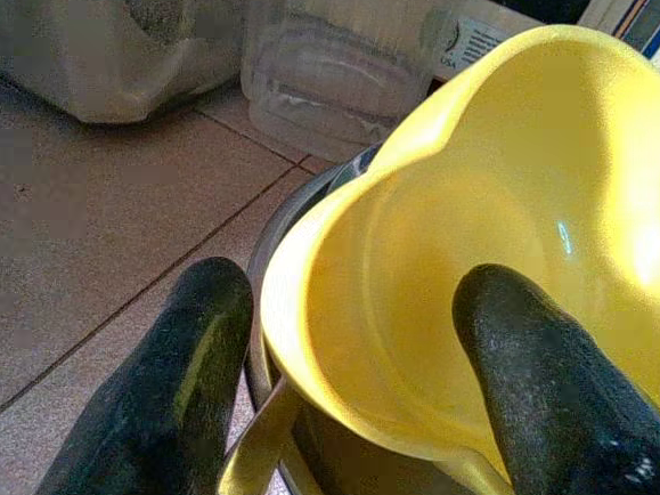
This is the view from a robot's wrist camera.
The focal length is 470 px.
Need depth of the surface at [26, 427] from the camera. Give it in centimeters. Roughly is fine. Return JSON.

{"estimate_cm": 11}

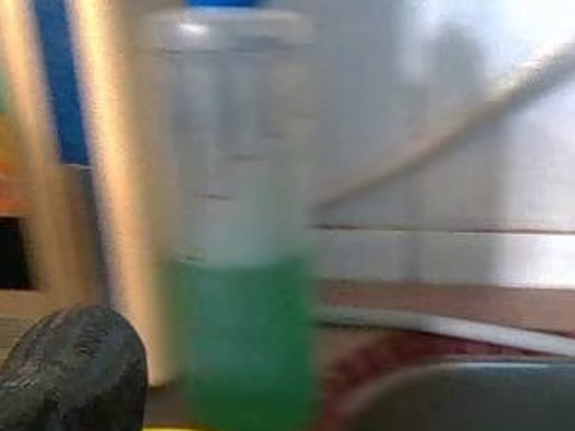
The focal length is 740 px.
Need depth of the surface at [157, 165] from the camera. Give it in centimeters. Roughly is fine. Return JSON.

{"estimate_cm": 28}

